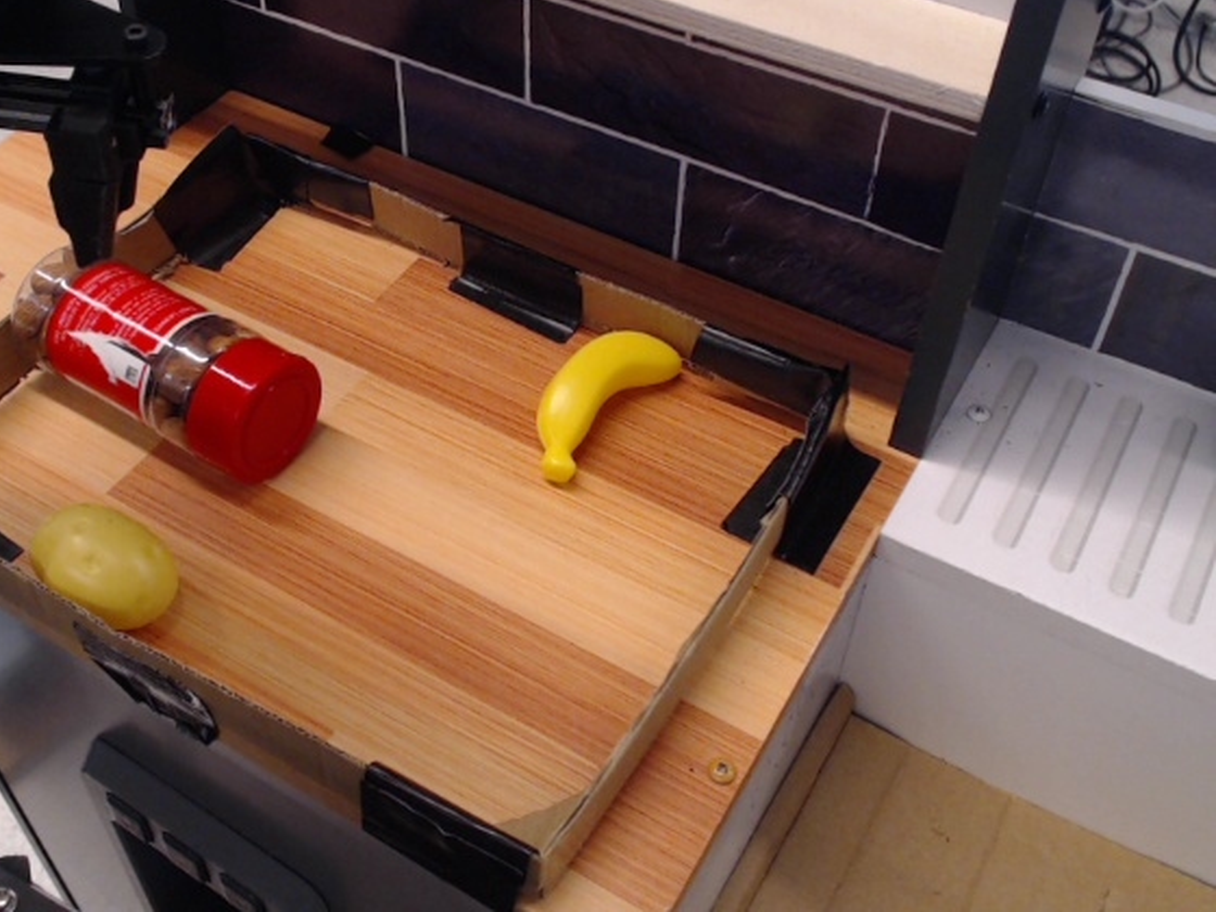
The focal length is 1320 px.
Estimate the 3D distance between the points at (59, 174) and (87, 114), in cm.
1.9
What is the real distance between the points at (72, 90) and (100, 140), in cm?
1.3
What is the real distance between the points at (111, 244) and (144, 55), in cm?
5.9
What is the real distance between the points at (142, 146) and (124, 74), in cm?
1.7
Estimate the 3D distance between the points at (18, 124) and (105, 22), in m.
0.035
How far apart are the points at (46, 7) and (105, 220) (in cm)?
5.2
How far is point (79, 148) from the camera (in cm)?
31.0
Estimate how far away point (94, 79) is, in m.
0.310
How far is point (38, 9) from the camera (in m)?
0.307
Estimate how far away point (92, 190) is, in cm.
32.1
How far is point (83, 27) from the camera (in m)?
0.305
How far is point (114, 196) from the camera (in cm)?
32.5
